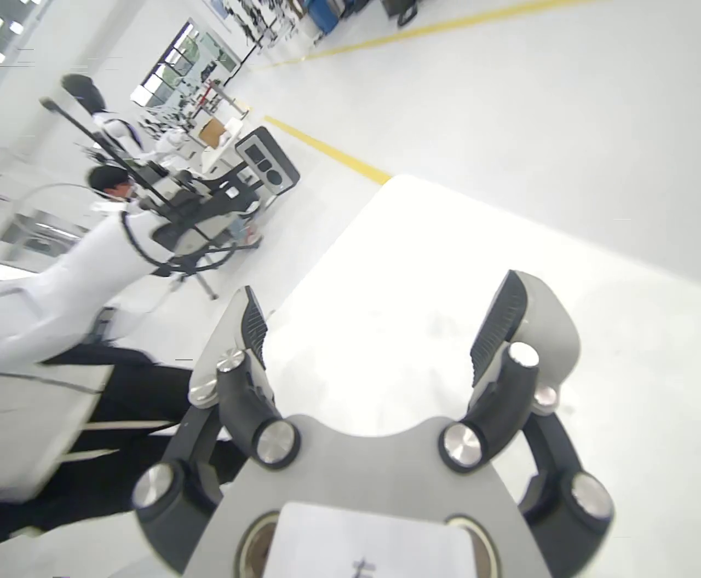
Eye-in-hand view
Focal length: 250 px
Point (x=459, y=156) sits 4.8 ft from the camera.
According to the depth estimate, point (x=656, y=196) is 2.8 ft from the camera.
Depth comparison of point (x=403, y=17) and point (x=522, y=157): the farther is point (x=403, y=17).
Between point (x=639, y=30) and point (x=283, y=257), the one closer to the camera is point (x=639, y=30).
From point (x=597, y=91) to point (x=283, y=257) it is 7.1 ft.
